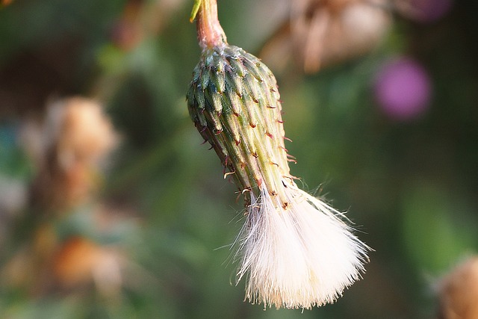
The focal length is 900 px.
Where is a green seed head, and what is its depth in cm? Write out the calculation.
Position in the image: (240, 118)
Opposite edges: (212, 48), (282, 206)
Apparent size = sqrt((282 - 212)^2 + (206 - 48)^2) = 173 px
Real size: about 2.0 cm
Depth = focal length * real size / apparent size = 900 * 2.0 / 173 = 10.4 cm
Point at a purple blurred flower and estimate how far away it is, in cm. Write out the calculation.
Position in the image: (402, 89)
Opposite edges: (396, 59), (408, 119)
Apparent size = sqrt((408 - 396)^2 + (119 - 59)^2) = 61 px
Real size: about 1.3 cm
Depth = focal length * real size / apparent size = 900 * 1.3 / 61 = 19.2 cm
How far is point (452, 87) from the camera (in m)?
0.19
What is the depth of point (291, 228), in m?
0.10
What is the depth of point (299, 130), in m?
0.18
